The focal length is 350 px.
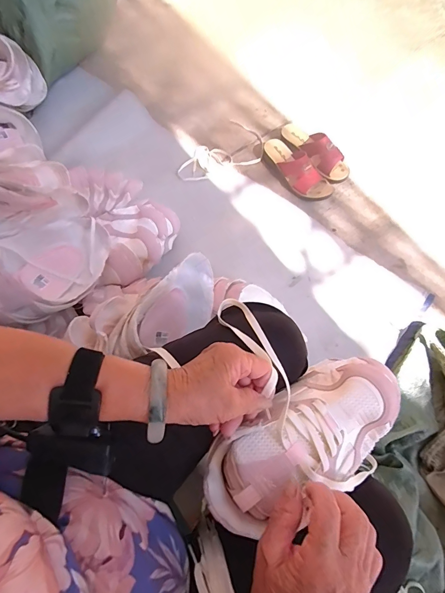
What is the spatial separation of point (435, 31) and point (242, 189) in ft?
3.235

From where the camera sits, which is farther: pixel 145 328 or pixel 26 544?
pixel 145 328

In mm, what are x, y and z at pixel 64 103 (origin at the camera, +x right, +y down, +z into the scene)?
(-467, -570, 1022)

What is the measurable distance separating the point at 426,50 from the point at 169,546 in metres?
1.621

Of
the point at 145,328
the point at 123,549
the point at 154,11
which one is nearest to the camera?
the point at 123,549

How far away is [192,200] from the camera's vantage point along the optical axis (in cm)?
90.5

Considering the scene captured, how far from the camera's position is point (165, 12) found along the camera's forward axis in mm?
1140

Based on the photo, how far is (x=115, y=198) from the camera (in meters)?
0.770

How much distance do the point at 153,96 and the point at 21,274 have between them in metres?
0.705

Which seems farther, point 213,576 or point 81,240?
point 81,240

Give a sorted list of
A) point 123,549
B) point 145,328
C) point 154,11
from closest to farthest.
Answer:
point 123,549
point 145,328
point 154,11

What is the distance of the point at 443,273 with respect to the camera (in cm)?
86.6

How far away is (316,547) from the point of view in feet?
0.795

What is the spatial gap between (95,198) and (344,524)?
2.420ft

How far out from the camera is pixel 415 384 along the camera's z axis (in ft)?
2.438

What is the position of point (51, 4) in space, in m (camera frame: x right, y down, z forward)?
(-0.425, -0.724, 0.858)

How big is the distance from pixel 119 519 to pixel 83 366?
134mm

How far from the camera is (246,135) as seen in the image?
3.234 ft

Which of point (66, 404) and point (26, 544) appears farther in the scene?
point (66, 404)

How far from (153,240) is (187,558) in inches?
22.39

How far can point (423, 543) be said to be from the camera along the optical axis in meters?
0.599

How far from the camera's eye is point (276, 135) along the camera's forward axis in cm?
98.5

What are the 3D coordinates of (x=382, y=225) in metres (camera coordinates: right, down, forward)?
(0.415, -0.183, 0.897)
